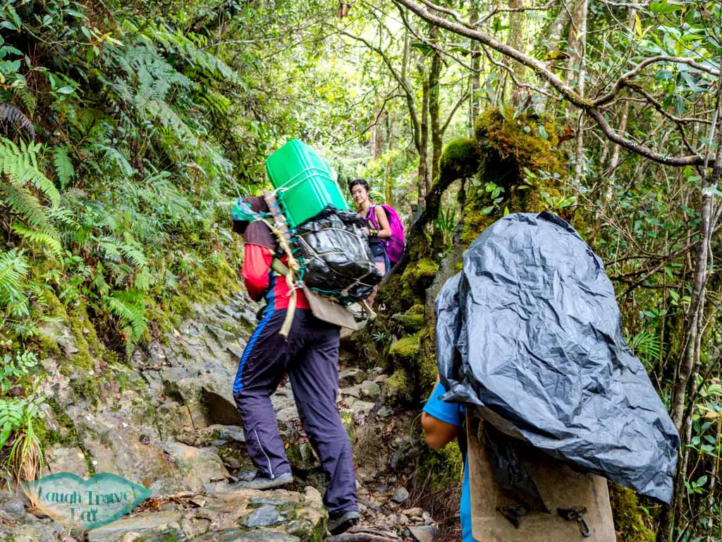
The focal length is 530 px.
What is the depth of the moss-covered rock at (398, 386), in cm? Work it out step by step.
Opposite edges: (401, 368), (401, 405)
Real span ≈ 38.0 cm
Span in pixels = 405 − 368 = 37 px
Distance from the camera = focal length × real span / span in pixels = 530 × 38.0 / 37 = 544.3 cm
